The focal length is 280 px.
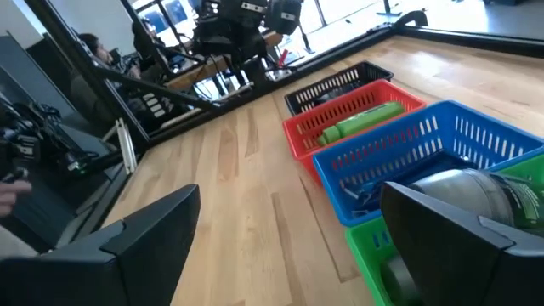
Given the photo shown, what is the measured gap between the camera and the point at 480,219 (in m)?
0.073

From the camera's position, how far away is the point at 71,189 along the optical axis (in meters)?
0.740

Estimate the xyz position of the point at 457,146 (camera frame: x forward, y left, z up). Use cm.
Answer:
(27.6, -18.8, 0.6)

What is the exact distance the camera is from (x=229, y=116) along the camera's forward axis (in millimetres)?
694

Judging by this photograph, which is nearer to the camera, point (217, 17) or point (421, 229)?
point (421, 229)

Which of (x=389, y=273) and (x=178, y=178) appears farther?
(x=178, y=178)

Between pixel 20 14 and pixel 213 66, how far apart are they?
2.823 m

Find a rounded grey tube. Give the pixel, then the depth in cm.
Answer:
[460, 187], 15.9 cm

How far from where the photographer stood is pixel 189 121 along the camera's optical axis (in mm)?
730

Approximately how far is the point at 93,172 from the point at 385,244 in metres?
0.805

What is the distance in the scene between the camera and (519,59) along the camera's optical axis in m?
0.392

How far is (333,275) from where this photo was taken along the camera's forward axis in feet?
0.781

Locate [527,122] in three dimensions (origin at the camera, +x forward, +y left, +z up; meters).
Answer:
(0.290, -0.271, 0.032)

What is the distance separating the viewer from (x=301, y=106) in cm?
49.8

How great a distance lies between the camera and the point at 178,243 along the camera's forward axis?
87mm

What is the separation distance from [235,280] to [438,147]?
25.3 centimetres

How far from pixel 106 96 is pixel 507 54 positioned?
0.791 meters

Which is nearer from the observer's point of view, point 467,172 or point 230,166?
point 467,172
